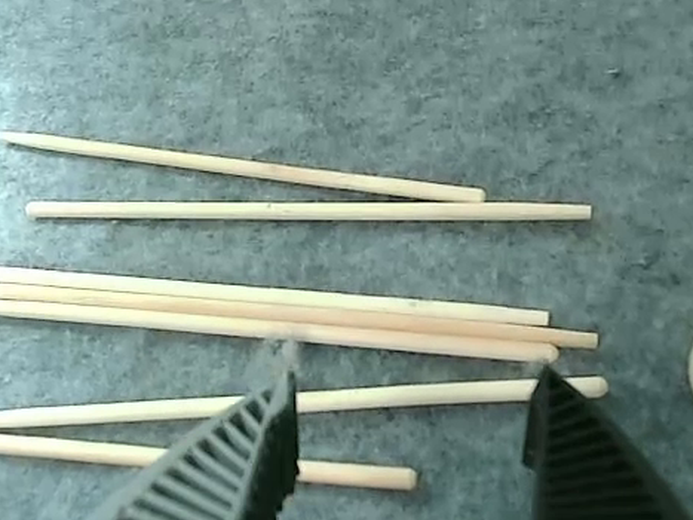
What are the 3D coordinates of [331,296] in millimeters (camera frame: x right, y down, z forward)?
(-4, 11, 200)

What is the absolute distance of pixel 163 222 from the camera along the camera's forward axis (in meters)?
0.228

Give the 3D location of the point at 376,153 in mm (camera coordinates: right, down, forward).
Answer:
(10, -36, 228)

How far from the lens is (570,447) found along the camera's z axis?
4.08 inches

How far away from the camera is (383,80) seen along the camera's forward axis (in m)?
0.245

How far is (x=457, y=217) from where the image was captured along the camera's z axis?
8.20 inches

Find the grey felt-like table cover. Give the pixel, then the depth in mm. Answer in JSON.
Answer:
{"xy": [336, 21], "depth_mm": 265}

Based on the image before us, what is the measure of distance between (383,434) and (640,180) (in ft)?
0.364

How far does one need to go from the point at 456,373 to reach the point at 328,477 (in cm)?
4.4

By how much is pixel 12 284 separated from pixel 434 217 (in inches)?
5.46

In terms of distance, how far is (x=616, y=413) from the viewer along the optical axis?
172mm

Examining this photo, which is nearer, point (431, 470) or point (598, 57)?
point (431, 470)

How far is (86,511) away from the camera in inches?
7.14

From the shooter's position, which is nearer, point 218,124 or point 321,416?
point 321,416

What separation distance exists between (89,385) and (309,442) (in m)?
0.070

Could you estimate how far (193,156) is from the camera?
23.7cm

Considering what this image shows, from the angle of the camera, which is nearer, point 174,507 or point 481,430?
point 174,507

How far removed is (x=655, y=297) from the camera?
0.610 feet
